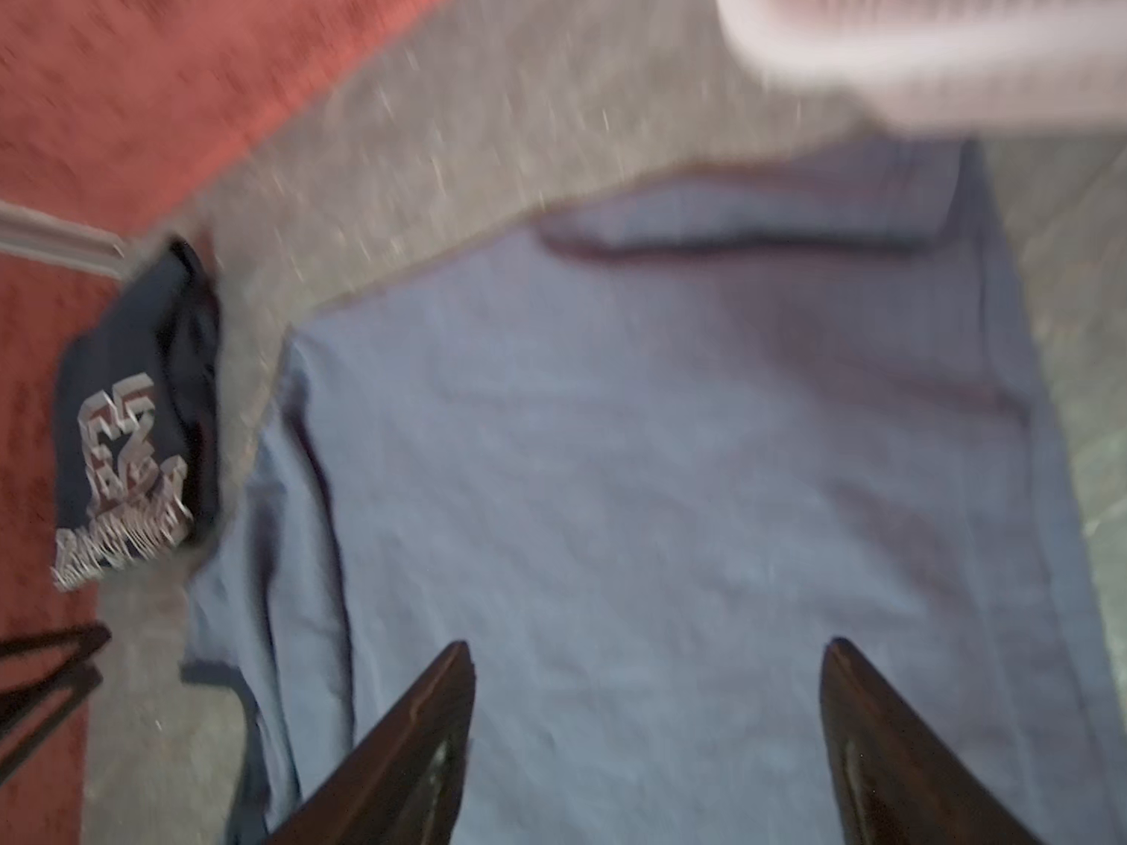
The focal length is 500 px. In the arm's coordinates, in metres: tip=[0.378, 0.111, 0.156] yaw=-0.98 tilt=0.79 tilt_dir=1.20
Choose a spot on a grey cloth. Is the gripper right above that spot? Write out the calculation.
Grey cloth: pixel (675, 442)
Spot straight below the gripper: (796, 560)
Error right in the image ≈ -0.055 m
Error up in the image ≈ 0.048 m
Image right, in the arm's axes = (cos(yaw), sin(yaw)) = (cos(-0.98), sin(-0.98)) = (0.557, -0.830)
Image up, in the arm's axes = (-sin(yaw), cos(yaw)) = (0.830, 0.557)
Move = error right × image right + error up × image up = -0.055 × (0.557, -0.830) + 0.048 × (0.830, 0.557) = (0.009, 0.072) m
New position = tip + move = (0.378, 0.111) + (0.009, 0.072) = (0.387, 0.183) m
Length of the move = √(0.009² + 0.072²) = 0.073 m
Lined up (within 0.02 m)? 0.073 ≥ 0.02, so no
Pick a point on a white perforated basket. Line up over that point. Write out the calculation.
White perforated basket: pixel (969, 39)
Spot straight below the gripper: (796, 560)
Error right in the image ≈ 0.067 m
Error up in the image ≈ 0.129 m
Image right, in the arm's axes = (cos(yaw), sin(yaw)) = (cos(-0.98), sin(-0.98)) = (0.557, -0.830)
Image up, in the arm's axes = (-sin(yaw), cos(yaw)) = (0.830, 0.557)
Move = error right × image right + error up × image up = 0.067 × (0.557, -0.830) + 0.129 × (0.830, 0.557) = (0.144, 0.016) m
New position = tip + move = (0.378, 0.111) + (0.144, 0.016) = (0.522, 0.127) m
Length of the move = √(0.144² + 0.016²) = 0.145 m
Lined up before moving (within 0.02 m)? 0.145 ≥ 0.02, so no
